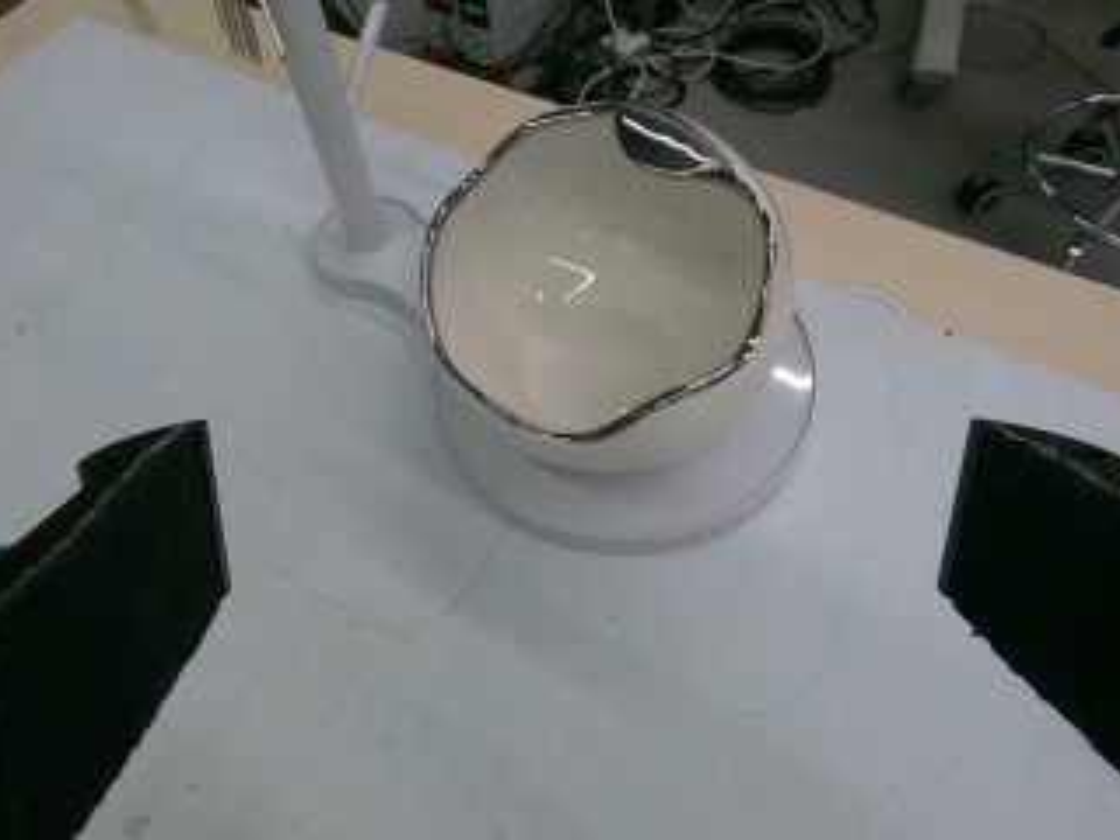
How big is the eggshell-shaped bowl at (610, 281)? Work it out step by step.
Real span ≈ 12.1 cm
Opposite edges: (480, 420), (740, 161)
Span in the image = √((740 − 480)² + (420 − 161)²) = 367 px
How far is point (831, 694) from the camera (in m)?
0.275
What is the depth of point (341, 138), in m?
0.323
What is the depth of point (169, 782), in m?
0.275
